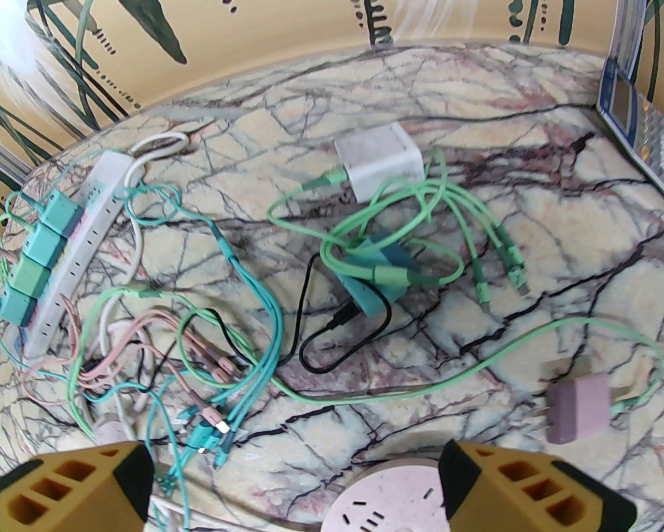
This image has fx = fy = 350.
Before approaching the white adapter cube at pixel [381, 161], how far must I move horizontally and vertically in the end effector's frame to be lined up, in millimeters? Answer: 56mm right, 45mm up
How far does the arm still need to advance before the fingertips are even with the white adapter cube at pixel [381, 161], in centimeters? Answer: 18.6cm
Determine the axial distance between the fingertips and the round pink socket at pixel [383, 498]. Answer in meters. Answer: 0.027m
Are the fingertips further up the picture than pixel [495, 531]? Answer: yes
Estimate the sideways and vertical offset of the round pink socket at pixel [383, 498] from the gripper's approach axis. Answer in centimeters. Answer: 4.6cm right, 10.7cm down
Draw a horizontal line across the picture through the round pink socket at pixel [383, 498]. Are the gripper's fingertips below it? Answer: no
